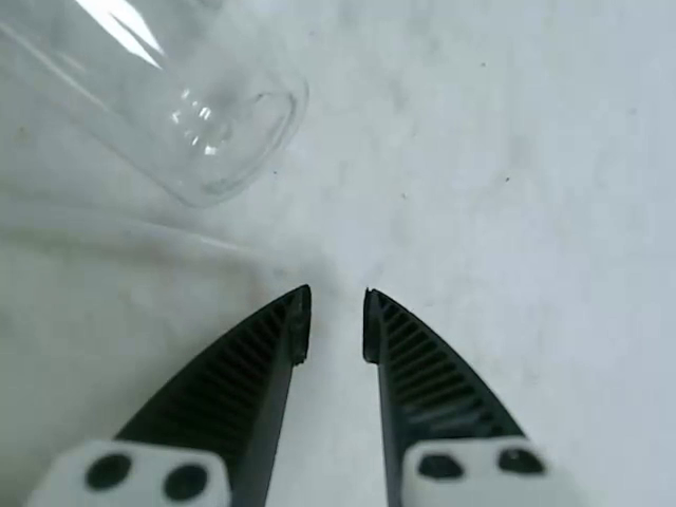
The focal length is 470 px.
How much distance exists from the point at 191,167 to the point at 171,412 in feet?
0.269

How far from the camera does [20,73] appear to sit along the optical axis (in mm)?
129

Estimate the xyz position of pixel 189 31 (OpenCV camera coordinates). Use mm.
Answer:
(-46, -65, 140)

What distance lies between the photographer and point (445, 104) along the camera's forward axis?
0.611ft

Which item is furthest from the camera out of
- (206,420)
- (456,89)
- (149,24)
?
(456,89)

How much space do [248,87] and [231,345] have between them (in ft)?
0.274

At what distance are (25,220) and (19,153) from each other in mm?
18

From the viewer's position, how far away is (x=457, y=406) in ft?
0.305

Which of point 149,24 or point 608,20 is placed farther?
point 608,20

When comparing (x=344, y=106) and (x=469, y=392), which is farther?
(x=344, y=106)

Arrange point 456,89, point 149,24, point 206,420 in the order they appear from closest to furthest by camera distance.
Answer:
1. point 206,420
2. point 149,24
3. point 456,89

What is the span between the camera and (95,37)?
0.432 ft

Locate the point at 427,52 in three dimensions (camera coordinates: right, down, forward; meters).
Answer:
(0.030, -0.077, 0.182)

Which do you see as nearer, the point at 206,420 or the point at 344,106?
the point at 206,420

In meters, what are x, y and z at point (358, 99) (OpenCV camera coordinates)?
(0.004, -0.056, 0.173)

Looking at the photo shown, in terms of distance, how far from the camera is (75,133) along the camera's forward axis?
0.135 meters

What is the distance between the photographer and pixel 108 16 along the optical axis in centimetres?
13.1

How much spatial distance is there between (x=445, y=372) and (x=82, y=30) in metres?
0.130

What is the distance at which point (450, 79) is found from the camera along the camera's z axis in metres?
0.186

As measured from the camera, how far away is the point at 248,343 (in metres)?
0.111

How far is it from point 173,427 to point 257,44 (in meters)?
0.117

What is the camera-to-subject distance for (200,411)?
9.1 centimetres

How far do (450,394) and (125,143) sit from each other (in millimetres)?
115
